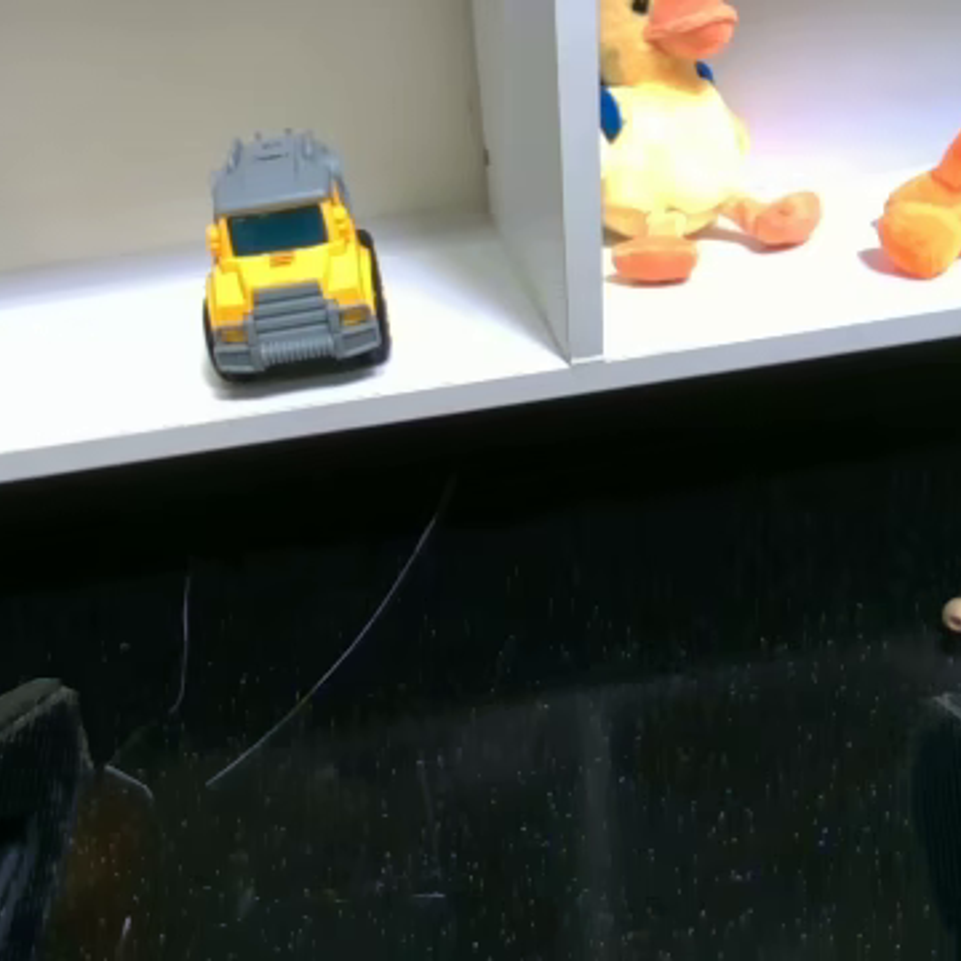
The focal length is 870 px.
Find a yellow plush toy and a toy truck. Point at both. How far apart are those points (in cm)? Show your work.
Yellow plush toy: at (671, 134), depth ≈ 35.0 cm
Toy truck: at (292, 310), depth ≈ 28.8 cm
Offset across the image ≈ 16.6 cm
Depth offset = 35.0 − 28.8 = 6.2 cm
Total distance = √(offset across the image² + depth offset²) = √(16.6² + 6.2²) = 17.7 cm
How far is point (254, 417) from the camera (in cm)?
29.7
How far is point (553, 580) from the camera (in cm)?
35.2
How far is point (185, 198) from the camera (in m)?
0.44
